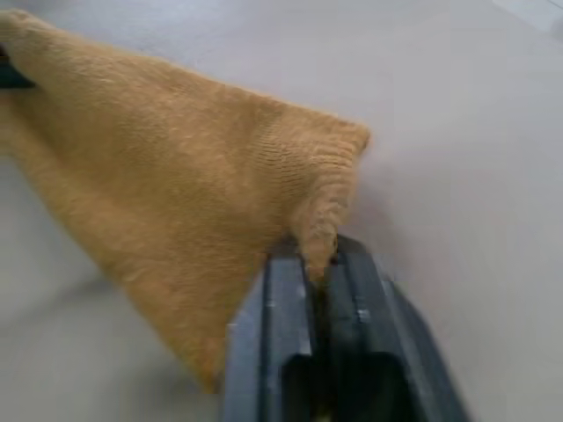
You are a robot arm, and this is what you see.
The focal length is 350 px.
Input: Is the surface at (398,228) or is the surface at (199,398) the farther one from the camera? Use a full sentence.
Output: Comparing the surface at (398,228) with the surface at (199,398), the object at greater depth is the surface at (398,228).
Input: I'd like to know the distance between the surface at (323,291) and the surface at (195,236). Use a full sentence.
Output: The segment joining the surface at (323,291) and the surface at (195,236) has a length of 4.4 cm.
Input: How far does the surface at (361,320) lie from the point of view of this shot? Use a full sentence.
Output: The surface at (361,320) has a depth from the camera of 6.1 cm.
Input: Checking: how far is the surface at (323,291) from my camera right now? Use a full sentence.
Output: From where the picture was taken, the surface at (323,291) is about 7.1 cm away.
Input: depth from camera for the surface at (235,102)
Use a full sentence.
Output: The z-distance from the camera to the surface at (235,102) is 11.8 cm.
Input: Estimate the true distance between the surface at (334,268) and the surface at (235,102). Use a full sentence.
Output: A string stretched from the surface at (334,268) to the surface at (235,102) would measure 7.2 cm.
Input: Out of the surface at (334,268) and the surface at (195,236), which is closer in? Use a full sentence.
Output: The surface at (334,268) and the surface at (195,236) differ in depth, and the closer of them is the surface at (334,268).
